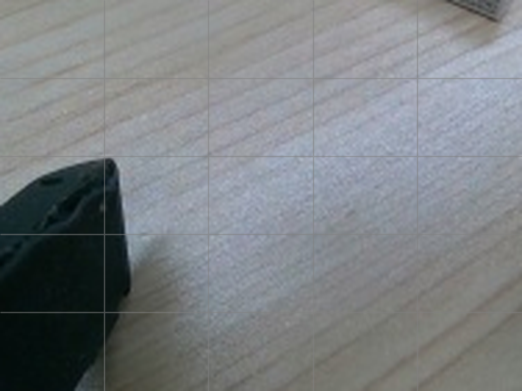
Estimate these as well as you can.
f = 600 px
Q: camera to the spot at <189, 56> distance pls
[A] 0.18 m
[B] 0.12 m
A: [B] 0.12 m
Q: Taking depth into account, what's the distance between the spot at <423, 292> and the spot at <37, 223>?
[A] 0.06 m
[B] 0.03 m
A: [A] 0.06 m
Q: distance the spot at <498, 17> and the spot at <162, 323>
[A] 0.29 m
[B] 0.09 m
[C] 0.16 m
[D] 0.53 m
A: [B] 0.09 m
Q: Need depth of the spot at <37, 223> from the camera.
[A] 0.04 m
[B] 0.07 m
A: [B] 0.07 m
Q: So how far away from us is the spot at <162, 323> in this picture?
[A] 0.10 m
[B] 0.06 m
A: [A] 0.10 m
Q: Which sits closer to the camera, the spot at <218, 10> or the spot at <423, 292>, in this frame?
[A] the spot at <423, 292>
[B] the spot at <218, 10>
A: [A] the spot at <423, 292>
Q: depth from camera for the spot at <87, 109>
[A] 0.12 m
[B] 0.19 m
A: [A] 0.12 m
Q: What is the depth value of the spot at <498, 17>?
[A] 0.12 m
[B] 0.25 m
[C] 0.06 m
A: [A] 0.12 m
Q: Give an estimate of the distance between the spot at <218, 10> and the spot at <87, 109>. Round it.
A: 0.03 m
